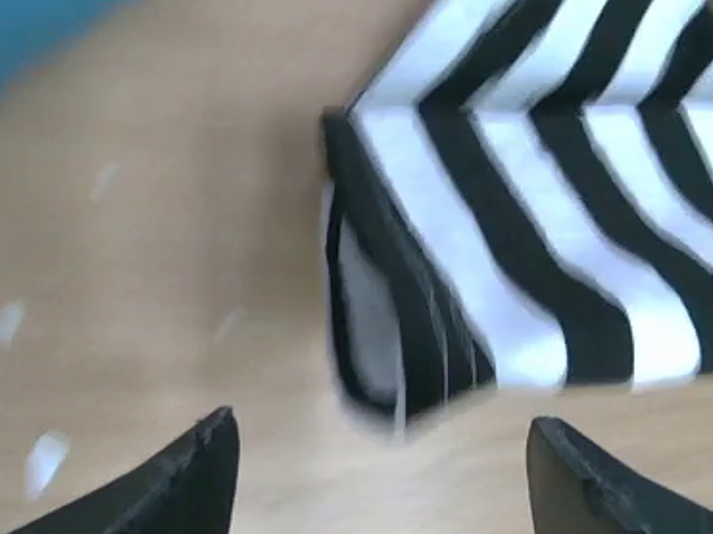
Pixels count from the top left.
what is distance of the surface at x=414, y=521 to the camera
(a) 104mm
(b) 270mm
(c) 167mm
b
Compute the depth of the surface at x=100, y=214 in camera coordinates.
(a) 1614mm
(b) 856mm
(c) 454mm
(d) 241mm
d
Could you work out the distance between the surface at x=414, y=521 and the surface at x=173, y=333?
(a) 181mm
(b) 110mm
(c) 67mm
b
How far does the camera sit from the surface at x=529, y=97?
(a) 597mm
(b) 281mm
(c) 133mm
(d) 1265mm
b
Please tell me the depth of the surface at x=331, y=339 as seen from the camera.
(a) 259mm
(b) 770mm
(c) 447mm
a
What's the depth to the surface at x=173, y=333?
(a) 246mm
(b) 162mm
a
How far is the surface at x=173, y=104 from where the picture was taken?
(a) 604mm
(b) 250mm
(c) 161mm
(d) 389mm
b
